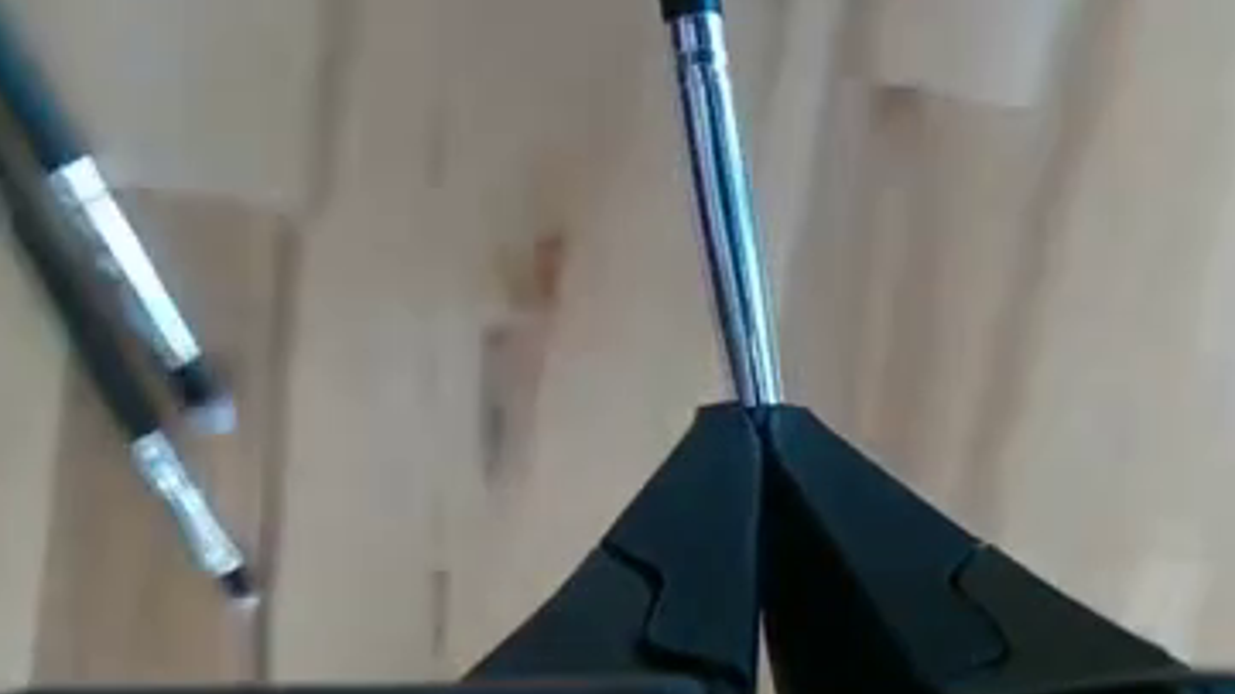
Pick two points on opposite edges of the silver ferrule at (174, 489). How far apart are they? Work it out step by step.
Physical size ≈ 3.0 cm
Endpoints: (142, 439), (228, 571)
Apparent size = √((228 − 142)² + (571 − 439)²) = 158 px
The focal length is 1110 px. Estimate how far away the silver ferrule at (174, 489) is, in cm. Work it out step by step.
Distance = focal length × physical size ÷ apparent size = 1110 × 3.0 ÷ 158 = 21.1 cm
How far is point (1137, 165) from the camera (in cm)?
22.5
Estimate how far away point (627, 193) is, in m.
0.213
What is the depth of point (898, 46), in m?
0.216
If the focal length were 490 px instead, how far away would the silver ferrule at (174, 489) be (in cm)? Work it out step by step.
Distance = focal length × physical size ÷ apparent size = 490 × 3.0 ÷ 158 = 9.3 cm
